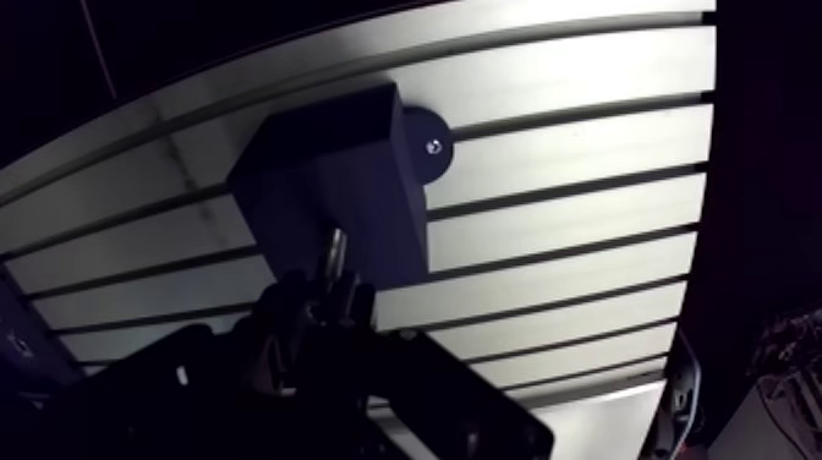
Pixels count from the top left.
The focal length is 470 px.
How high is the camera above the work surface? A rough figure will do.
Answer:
Around 24 cm.
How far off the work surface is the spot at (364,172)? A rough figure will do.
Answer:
Around 7 cm.
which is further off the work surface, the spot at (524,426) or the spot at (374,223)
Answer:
The spot at (524,426).
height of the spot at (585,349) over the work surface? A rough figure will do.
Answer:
Around 0 cm.
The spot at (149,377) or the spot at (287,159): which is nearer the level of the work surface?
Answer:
The spot at (287,159).
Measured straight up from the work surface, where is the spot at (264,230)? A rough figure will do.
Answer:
Around 7 cm.
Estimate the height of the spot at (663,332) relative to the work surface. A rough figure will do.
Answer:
Around 0 cm.
